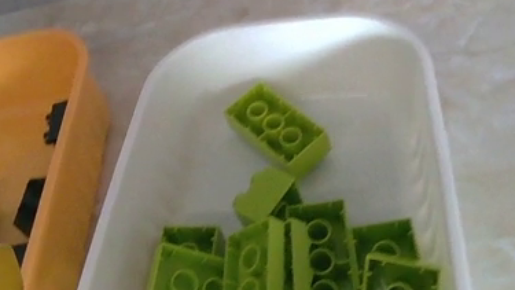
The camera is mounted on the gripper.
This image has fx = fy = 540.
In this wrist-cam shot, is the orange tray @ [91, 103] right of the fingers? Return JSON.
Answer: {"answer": false}
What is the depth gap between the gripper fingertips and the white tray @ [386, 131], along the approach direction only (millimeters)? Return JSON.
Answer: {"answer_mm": 214}
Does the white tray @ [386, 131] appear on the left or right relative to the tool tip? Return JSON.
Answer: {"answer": "right"}
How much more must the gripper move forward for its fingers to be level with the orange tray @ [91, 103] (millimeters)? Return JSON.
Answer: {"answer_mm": 235}
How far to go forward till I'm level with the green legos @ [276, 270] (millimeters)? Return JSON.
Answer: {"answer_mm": 110}
